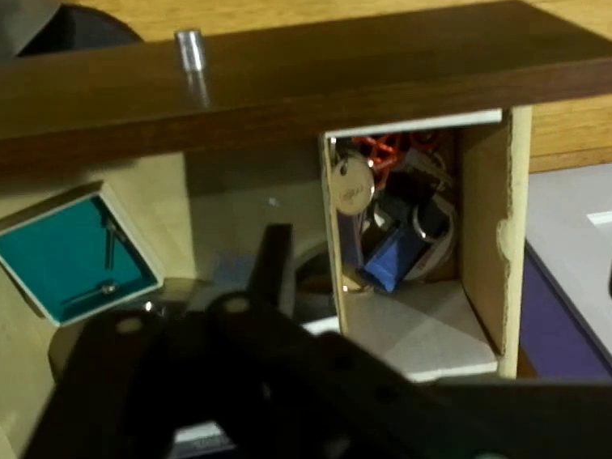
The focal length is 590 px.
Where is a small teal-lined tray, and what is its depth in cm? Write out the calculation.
Pixel: (66, 244)
Endpoints: (14, 281), (135, 229)
Span in pixels = √((135 - 14)² + (281 - 229)²) = 132 px
Actual span ≈ 7.7 cm
Distance = focal length × actual span / span in pixels = 590 × 7.7 / 132 = 34.4 cm
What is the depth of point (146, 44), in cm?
30.7
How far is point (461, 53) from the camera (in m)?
0.24
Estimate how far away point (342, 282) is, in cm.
34.2
